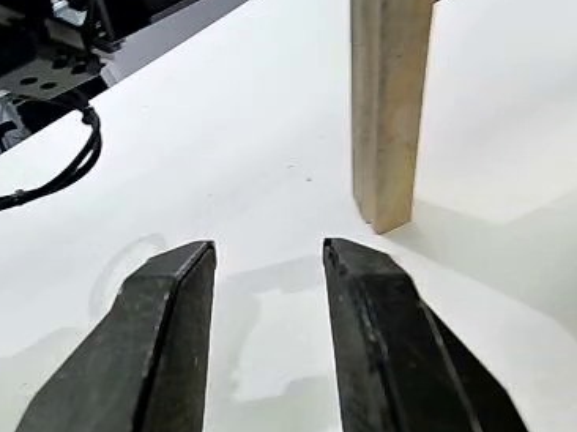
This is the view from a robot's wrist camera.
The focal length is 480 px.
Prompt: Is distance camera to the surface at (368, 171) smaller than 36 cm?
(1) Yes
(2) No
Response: (1)

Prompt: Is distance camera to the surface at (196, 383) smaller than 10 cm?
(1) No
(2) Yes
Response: (2)

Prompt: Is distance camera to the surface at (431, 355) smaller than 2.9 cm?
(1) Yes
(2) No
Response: (2)

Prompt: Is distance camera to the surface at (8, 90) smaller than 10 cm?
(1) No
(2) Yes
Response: (1)

